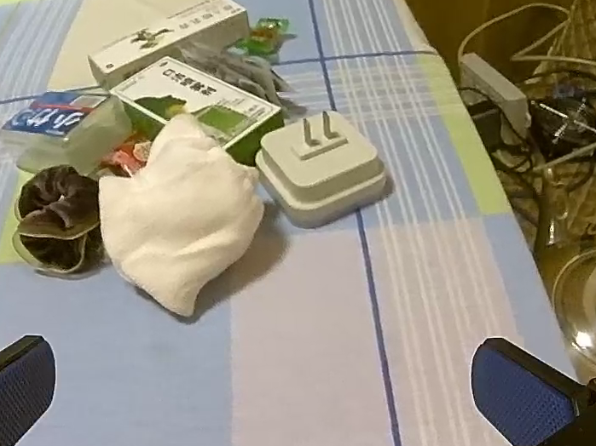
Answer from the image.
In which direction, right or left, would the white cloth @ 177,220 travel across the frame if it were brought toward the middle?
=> right
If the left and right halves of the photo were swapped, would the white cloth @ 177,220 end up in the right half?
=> yes
